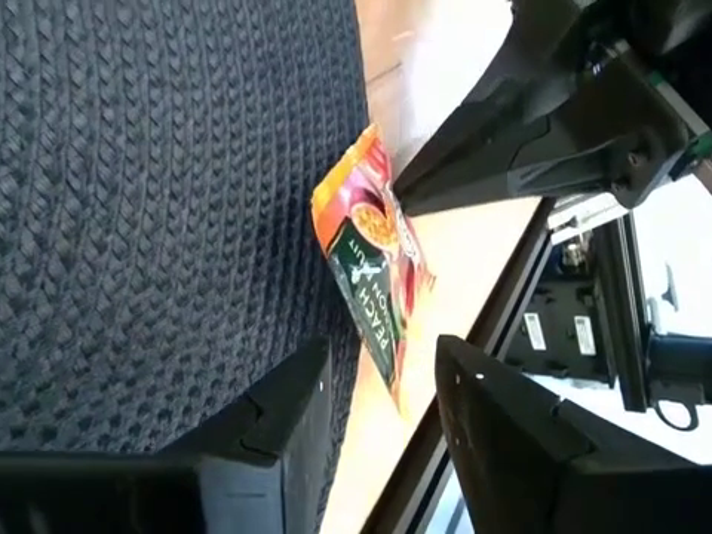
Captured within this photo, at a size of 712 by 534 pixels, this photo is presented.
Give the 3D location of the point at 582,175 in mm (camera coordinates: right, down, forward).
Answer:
(76, -31, 166)

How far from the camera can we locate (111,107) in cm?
9.5

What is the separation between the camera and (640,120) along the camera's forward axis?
0.136 meters

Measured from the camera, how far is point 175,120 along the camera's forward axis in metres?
0.107

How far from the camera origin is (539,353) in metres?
0.507

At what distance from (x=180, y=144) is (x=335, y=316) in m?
0.069

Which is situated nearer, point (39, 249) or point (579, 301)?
point (39, 249)

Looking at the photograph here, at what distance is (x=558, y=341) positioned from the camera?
1.602 feet

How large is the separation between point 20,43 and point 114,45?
18 millimetres

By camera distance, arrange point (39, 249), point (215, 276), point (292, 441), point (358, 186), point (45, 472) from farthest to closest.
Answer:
1. point (358, 186)
2. point (215, 276)
3. point (39, 249)
4. point (292, 441)
5. point (45, 472)

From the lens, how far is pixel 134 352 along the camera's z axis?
9.8 cm

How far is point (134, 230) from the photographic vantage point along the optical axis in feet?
0.322

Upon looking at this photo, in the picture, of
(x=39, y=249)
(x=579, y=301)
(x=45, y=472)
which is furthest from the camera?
(x=579, y=301)

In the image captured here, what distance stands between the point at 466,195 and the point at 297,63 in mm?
69

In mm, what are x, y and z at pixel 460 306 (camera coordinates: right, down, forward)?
(48, 18, 226)

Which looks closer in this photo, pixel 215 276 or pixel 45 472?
pixel 45 472

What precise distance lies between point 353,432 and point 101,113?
120 millimetres

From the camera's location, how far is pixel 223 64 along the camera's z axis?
116 millimetres

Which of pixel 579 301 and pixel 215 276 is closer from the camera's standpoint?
pixel 215 276

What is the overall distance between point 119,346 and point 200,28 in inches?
2.99

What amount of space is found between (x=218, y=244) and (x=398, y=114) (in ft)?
0.325

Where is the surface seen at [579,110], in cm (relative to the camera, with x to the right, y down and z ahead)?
(6.5, -4.6, 14.5)

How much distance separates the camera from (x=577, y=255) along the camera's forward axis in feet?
1.471
